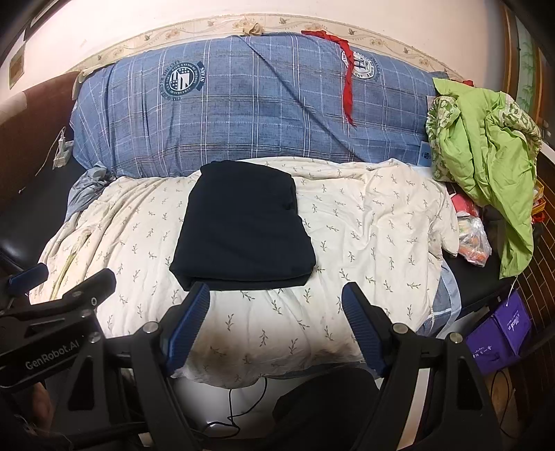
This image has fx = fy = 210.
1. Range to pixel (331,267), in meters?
Roughly 0.367m
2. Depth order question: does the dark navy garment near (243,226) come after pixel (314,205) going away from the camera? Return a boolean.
False
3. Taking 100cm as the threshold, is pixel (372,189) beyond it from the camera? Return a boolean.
False
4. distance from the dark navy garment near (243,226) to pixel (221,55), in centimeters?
Roughly 56.4cm
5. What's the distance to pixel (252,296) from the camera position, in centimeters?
Roughly 33.3cm
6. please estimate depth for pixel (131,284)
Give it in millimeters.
Roughly 307mm
